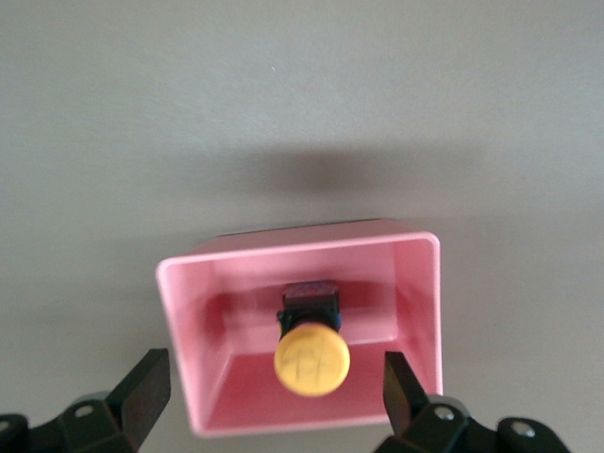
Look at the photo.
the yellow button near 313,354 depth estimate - 18.7 cm
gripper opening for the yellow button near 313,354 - 3.9 cm
